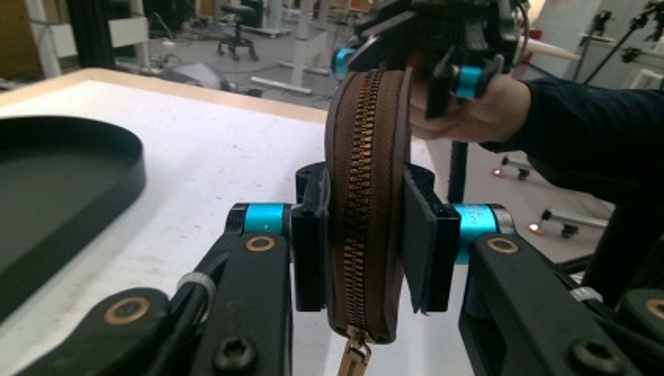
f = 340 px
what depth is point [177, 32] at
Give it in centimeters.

Approximately 357.0 cm.

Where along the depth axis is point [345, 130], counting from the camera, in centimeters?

Somewhere near 10.1 cm.

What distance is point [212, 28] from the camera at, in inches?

I'd say 150.7 in.

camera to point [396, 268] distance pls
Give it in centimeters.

That's 10.1 cm.

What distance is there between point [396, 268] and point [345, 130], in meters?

approx 0.044 m

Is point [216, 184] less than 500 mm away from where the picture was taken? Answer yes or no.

Yes.

